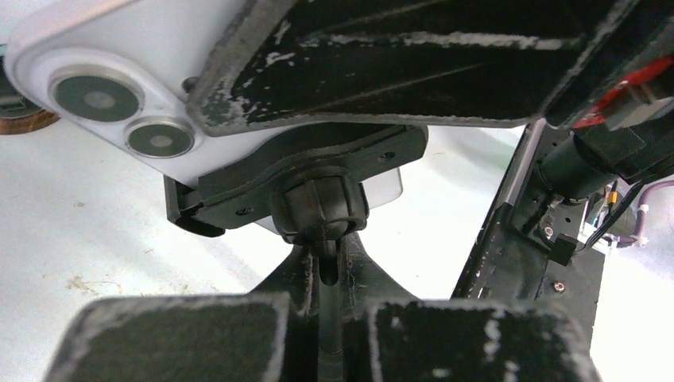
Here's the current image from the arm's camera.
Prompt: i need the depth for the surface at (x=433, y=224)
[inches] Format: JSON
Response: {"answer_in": 13.9}

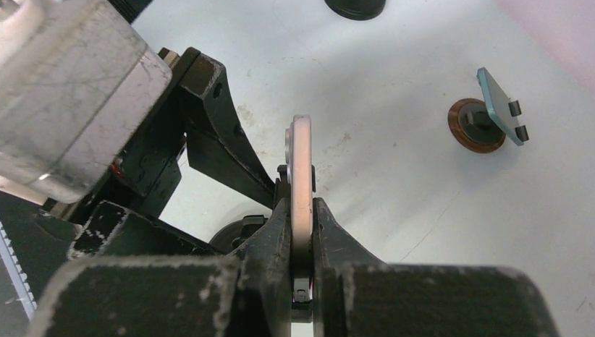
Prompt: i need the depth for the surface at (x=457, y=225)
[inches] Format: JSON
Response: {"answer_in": 16.3}

